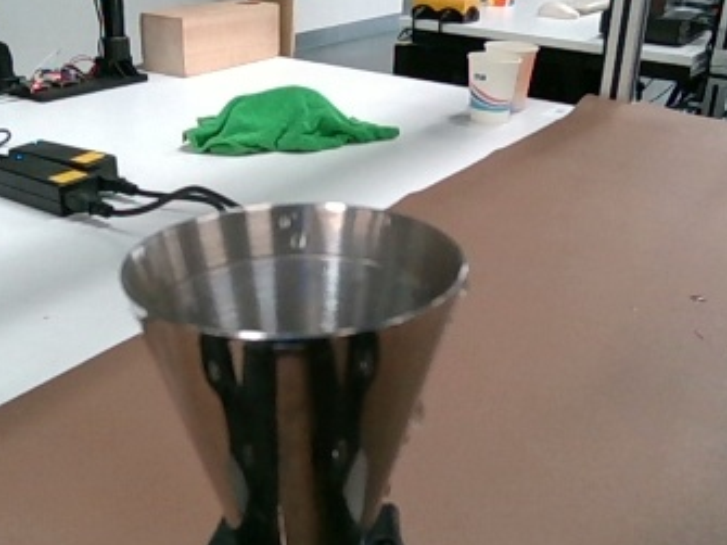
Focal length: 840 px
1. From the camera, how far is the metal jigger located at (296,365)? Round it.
10 cm
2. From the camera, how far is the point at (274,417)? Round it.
11 cm
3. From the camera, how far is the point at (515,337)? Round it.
56 cm
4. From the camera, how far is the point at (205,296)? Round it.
13 cm
